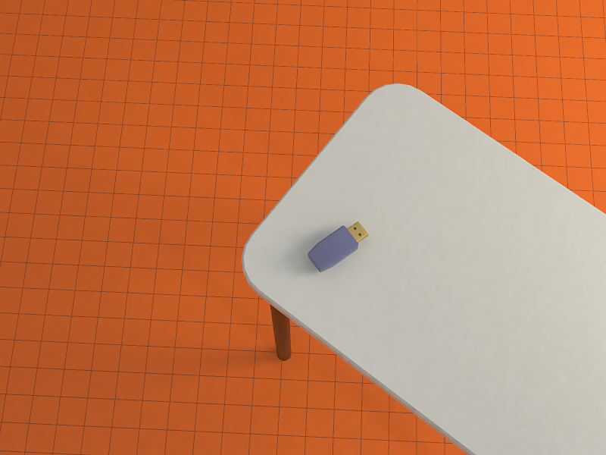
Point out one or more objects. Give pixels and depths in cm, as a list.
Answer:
- plug (336, 246): 37.4 cm

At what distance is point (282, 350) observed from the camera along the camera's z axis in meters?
0.538

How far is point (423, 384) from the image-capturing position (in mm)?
362

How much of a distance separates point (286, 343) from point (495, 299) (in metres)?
0.180

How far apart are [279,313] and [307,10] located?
31.5 cm

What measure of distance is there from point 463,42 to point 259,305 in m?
0.264

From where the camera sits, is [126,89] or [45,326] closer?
[45,326]

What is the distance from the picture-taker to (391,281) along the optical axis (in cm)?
37.7

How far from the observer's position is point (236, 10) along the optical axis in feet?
2.179

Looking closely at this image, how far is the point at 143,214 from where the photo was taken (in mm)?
608

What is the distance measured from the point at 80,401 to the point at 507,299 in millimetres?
320

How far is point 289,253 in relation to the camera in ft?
1.249

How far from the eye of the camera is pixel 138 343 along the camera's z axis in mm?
578

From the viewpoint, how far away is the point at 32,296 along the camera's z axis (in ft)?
1.930

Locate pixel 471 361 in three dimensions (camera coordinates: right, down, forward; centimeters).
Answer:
(7.4, 5.8, 36.5)

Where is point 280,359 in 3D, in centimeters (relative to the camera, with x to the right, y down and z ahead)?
(-1.5, 9.0, 57.0)

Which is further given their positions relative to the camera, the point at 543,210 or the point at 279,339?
the point at 279,339

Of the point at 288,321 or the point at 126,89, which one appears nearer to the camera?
the point at 288,321
